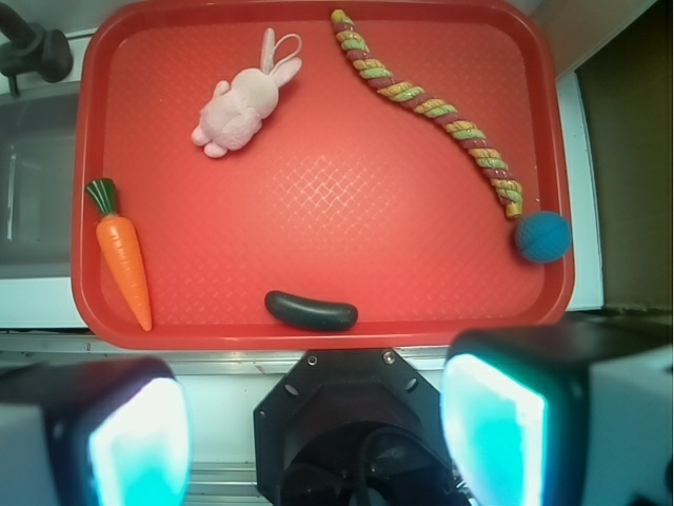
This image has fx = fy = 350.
**Find the real distance, not the image one, between pixel x=198, y=207 and pixel x=210, y=313. (in centimetres)**
8.8

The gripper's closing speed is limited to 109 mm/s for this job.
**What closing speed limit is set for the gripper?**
The gripper's closing speed limit is 109 mm/s.

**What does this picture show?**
A red tray seen from above holds a pink plush bunny, a twisted multicoloured rope-like item, a blue ball, a toy-like carrot and a dark green, cucumber-shaped object, with parts of a gripper at the bottom edge.

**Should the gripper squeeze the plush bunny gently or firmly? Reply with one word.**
Gently

**Judging from the image, how far is the small knitted turquoise-blue ball @ x=542, y=236 from pixel x=433, y=412? (in centimetres)**
15.7

**Estimate how far from the lens the small knitted turquoise-blue ball @ x=542, y=236 is. (in centimetres)**
25.7

**Give the depth of pixel x=434, y=377 relative to the camera. (in centimetres)**
28.4

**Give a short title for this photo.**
Assorted objects on a red tray

